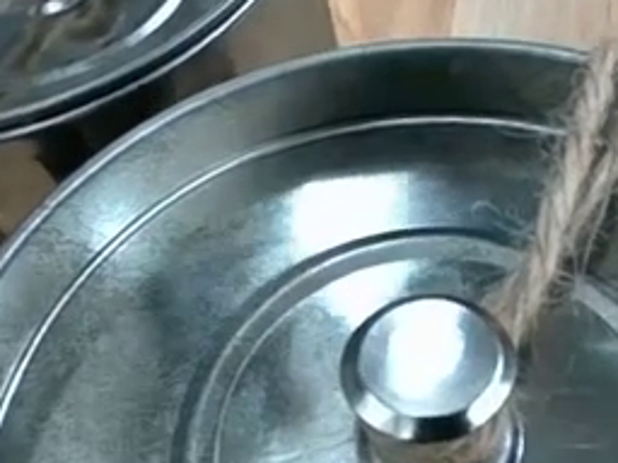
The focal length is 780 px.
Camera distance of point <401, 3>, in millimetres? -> 229 mm
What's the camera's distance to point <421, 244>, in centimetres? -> 9.4 cm
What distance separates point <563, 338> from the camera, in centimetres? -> 8.4 cm
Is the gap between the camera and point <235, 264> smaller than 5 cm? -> no
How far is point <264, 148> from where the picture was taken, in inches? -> 4.0 in
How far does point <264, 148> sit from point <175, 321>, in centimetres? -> 2.6 cm
